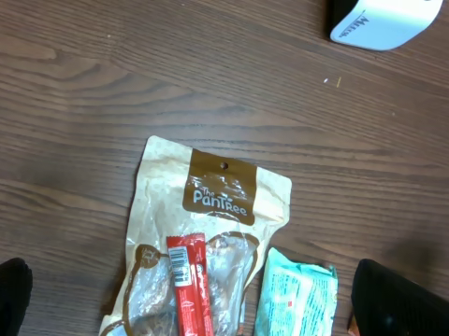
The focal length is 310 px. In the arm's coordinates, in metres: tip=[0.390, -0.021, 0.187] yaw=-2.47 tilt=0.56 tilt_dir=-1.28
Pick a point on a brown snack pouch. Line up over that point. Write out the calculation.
Brown snack pouch: pixel (207, 194)
Where the gripper would land: (140, 219)
Gap right in the picture ≈ 0.057 m
Gap up in the picture ≈ 0.022 m
Picture right, in the arm's axes = (cos(yaw), sin(yaw)) = (cos(-2.47), sin(-2.47)) = (-0.783, -0.622)
Picture up, in the arm's axes = (-sin(yaw), cos(yaw)) = (0.622, -0.783)
Move = gap right * picture right + gap up * picture up = 0.057 * (-0.783, -0.622) + 0.022 * (0.622, -0.783) = (-0.031, -0.053) m
Target = tip + move = (0.390, -0.021) + (-0.031, -0.053) = (0.359, -0.074) m
Distance to move = sqrt((-0.031)^2 + (-0.053)^2) = 0.061 m
Lined up already (within 0.02 m)? 0.061 >= 0.02, so no
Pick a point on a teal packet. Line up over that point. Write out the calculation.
Teal packet: pixel (297, 298)
Where the gripper would land: (140, 219)
Gap right in the picture ≈ 0.149 m
Gap up in the picture ≈ -0.076 m
Picture right, in the arm's axes = (cos(yaw), sin(yaw)) = (cos(-2.47), sin(-2.47)) = (-0.783, -0.622)
Picture up, in the arm's axes = (-sin(yaw), cos(yaw)) = (0.622, -0.783)
Move = gap right * picture right + gap up * picture up = 0.149 * (-0.783, -0.622) + (-0.076) * (0.622, -0.783) = (-0.164, -0.033) m
Target = tip + move = (0.390, -0.021) + (-0.164, -0.033) = (0.226, -0.054) m
Distance to move = sqrt((-0.164)^2 + (-0.033)^2) = 0.167 m
Lined up already (within 0.02 m)? 0.167 >= 0.02, so no
